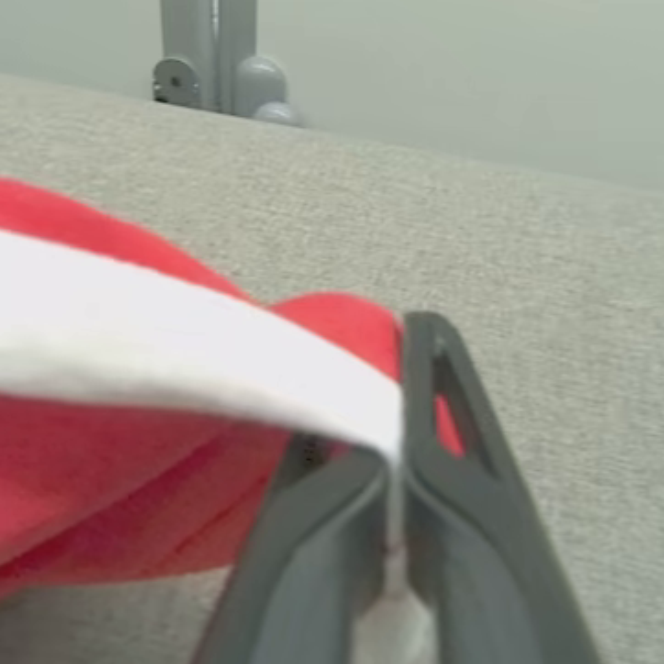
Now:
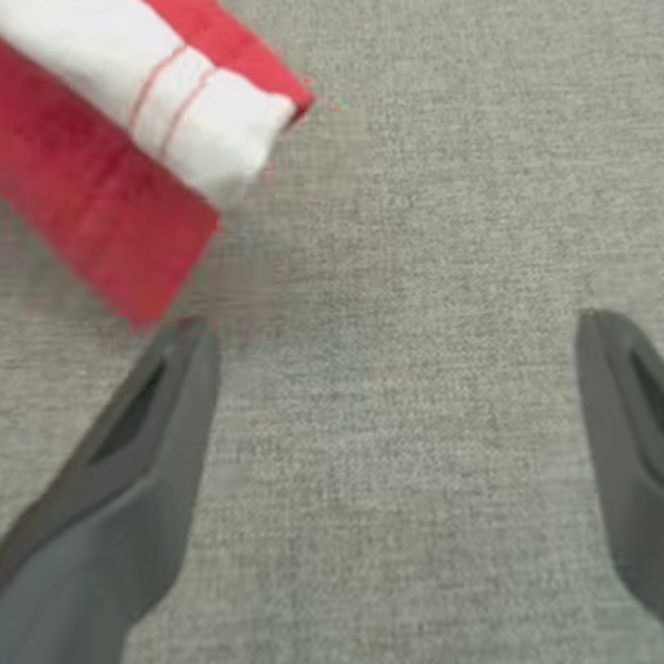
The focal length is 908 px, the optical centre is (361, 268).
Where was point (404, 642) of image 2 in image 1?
out of view
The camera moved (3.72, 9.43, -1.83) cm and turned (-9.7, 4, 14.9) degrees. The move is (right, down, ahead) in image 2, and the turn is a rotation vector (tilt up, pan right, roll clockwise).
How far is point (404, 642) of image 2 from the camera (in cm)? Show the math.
Match in image 1: out of view, so can't triangulate
Depth ≈ 12.6 cm
